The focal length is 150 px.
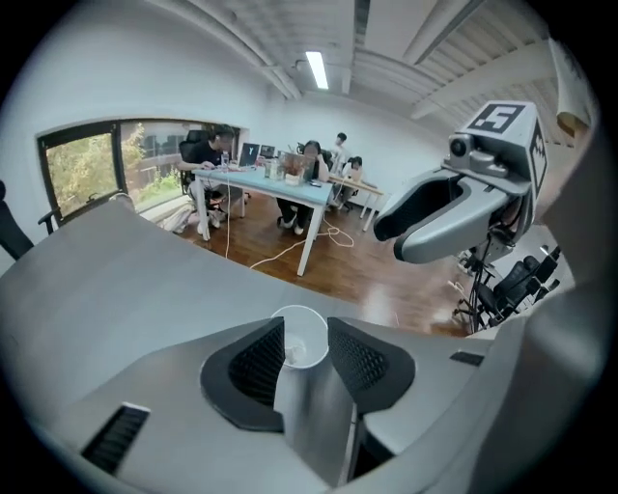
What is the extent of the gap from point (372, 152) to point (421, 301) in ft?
10.971

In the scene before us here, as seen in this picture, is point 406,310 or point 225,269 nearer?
point 225,269

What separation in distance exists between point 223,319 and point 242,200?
5.809 feet

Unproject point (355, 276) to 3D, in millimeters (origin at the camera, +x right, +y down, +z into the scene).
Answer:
(513, 317, 1431)

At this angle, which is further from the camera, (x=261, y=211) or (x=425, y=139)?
(x=425, y=139)

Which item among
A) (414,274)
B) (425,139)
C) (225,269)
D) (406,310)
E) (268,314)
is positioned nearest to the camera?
(268,314)

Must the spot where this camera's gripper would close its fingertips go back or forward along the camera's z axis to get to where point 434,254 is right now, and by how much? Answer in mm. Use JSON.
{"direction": "back", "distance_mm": 43}

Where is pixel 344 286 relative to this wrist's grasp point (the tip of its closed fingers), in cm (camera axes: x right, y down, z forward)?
(34.4, 31.8, 117.2)

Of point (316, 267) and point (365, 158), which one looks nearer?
point (316, 267)

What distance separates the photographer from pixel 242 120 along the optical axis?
215.4 centimetres

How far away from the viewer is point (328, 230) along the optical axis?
7.072 ft

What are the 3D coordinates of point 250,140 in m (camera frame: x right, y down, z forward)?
(-1.233, -2.360, 2.715)

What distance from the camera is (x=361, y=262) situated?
65.09 inches

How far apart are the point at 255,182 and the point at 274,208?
4.572 ft

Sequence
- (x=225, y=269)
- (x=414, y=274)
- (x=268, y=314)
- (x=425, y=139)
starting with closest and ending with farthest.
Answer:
(x=268, y=314) < (x=225, y=269) < (x=414, y=274) < (x=425, y=139)

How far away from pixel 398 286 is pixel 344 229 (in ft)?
4.012

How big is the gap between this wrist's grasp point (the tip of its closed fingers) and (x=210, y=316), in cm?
19.1

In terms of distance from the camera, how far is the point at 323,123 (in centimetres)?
284.2

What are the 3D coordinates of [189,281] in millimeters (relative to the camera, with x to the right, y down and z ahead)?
(-224, 69, 233)

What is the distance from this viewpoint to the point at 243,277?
0.924 ft

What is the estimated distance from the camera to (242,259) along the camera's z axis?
4.005 feet

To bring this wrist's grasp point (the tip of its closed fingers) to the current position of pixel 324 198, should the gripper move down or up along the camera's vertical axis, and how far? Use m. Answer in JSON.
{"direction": "up", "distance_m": 0.359}

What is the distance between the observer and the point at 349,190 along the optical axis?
296.3 cm

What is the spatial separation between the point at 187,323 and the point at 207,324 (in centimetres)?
3.2

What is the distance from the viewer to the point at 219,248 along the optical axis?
1.240 metres

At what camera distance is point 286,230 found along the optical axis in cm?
180.5

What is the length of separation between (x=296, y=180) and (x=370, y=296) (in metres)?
1.174
